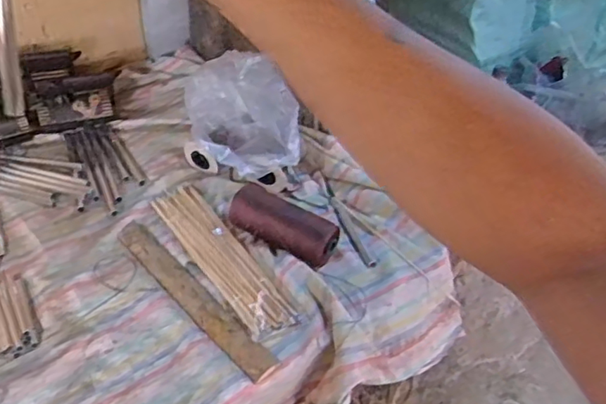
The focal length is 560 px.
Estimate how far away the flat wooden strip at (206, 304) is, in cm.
72.9
